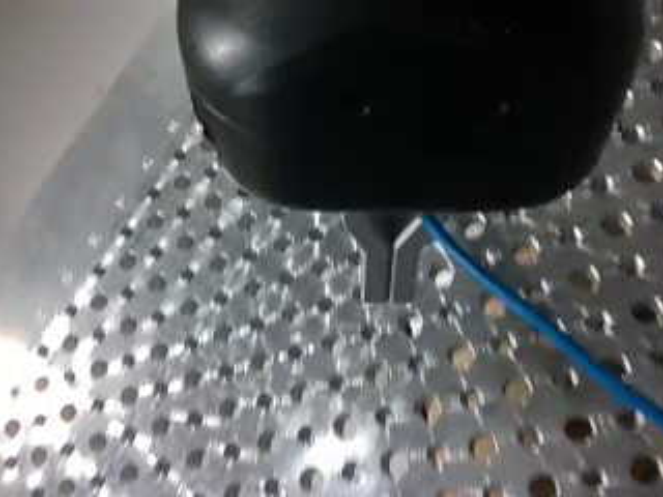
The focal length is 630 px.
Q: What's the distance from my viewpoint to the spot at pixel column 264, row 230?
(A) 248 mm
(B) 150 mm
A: A
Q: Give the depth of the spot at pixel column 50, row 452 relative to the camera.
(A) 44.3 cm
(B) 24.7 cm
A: B
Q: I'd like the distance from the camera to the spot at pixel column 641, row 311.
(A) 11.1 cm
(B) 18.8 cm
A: B
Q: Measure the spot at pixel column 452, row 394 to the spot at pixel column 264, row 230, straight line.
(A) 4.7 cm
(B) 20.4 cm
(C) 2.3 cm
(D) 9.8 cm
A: D
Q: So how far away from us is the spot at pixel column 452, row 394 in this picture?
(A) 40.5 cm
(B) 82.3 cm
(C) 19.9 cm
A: C
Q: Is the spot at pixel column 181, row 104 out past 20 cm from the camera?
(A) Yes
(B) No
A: A
